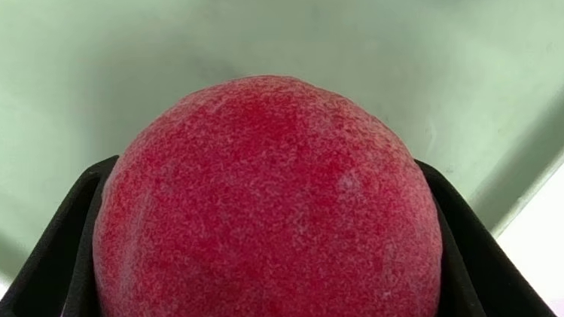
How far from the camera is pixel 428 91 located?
16.0 centimetres

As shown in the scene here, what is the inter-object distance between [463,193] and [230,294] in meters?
0.108

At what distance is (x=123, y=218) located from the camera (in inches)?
3.39

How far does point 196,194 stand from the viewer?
0.083 meters

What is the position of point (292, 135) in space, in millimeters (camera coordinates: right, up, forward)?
(1, 4, 87)

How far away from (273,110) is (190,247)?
2.9 centimetres

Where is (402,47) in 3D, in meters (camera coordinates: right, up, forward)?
(0.036, 0.033, 0.158)

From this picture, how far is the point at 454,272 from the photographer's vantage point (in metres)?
0.099

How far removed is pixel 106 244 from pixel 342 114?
50 millimetres

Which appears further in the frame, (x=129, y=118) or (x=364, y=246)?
(x=129, y=118)

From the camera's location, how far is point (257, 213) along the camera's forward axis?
82mm

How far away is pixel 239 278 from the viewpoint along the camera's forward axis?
7.9cm

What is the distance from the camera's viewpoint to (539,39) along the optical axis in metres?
0.161

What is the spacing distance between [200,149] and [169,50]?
78 mm

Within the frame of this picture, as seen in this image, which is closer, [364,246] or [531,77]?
[364,246]

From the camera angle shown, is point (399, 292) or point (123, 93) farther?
point (123, 93)

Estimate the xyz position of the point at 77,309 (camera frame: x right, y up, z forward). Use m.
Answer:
(-0.037, -0.027, 0.082)

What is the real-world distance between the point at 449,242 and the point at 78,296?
0.075 metres

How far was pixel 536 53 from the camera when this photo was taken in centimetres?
16.1

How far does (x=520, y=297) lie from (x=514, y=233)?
7.9 centimetres

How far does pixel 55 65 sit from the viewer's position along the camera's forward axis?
0.497 ft
